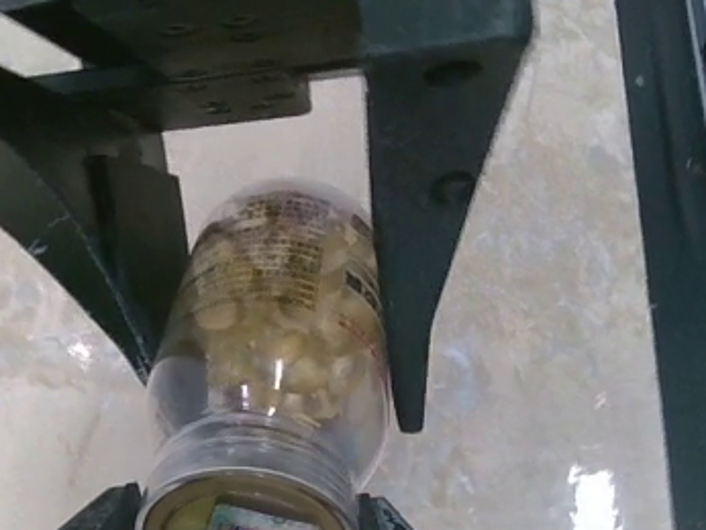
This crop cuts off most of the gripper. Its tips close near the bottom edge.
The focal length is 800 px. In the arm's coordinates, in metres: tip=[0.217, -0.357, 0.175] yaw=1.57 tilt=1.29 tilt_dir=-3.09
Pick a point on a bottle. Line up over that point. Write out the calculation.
Bottle: pixel (268, 386)
Going straight down, the gripper lands at: (248, 514)
Error right in the image ≈ 0.005 m
Error up in the image ≈ 0.021 m
Image right, in the arm's axes = (cos(yaw), sin(yaw)) = (cos(1.57), sin(1.57)) = (0.001, 1.000)
Image up, in the arm's axes = (-sin(yaw), cos(yaw)) = (-1.000, 0.001)
Move = error right · image right + error up · image up = 0.005 · (0.001, 1.000) + 0.021 · (-1.000, 0.001) = (-0.021, 0.005) m
Goal = tip + move = (0.217, -0.357) + (-0.021, 0.005) = (0.196, -0.352) m
Length of the move = √((-0.021)² + 0.005²) = 0.022 m
Lined up before moving (within 0.02 m)? 0.022 ≥ 0.02, so no
